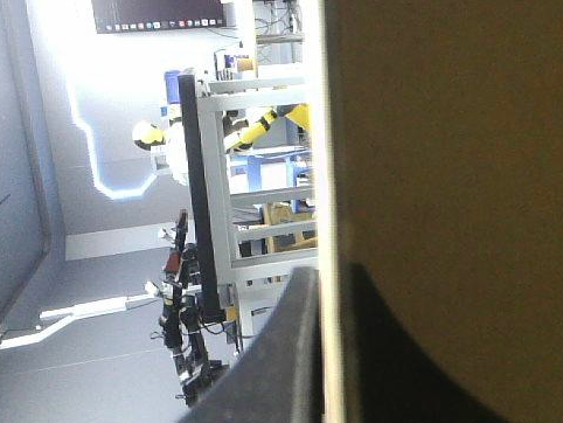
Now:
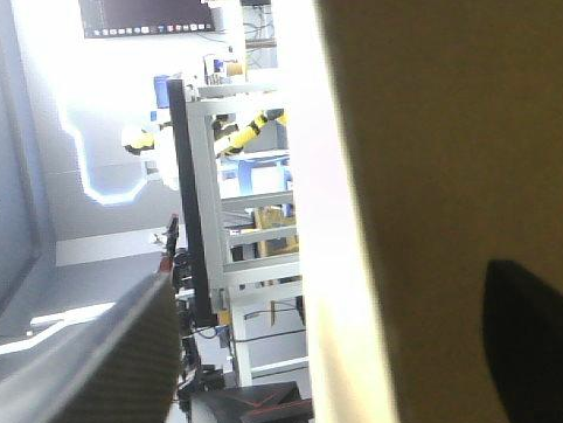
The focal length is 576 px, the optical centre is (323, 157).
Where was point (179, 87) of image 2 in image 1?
[190, 82]
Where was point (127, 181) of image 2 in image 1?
[137, 176]
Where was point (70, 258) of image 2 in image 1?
[80, 253]
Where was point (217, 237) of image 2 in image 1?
[226, 233]
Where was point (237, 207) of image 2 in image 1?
[246, 203]
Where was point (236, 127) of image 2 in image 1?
[246, 123]
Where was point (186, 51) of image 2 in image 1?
[197, 47]
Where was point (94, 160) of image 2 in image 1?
[104, 155]
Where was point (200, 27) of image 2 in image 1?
[211, 22]
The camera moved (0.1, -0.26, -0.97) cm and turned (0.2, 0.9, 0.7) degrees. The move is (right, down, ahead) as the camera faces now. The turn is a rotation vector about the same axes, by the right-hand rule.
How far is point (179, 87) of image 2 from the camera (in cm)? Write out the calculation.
Match in image 1: (190, 82)
Lens distortion: small
Without the rotation = (190, 82) rotated by (-0.2, -0.9, -0.7) degrees = (180, 85)
Parallax in y = 85 - 87 = -2 px, too small to triangulate
Estimated depth ≈ 203.0 cm
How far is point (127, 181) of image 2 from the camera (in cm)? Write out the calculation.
Match in image 1: (137, 176)
Lens distortion: small
Without the rotation = (137, 176) rotated by (-0.2, -0.9, -0.7) degrees = (127, 180)
Parallax in y = 180 - 181 = -1 px, too small to triangulate
Estimated depth ≈ 520.4 cm
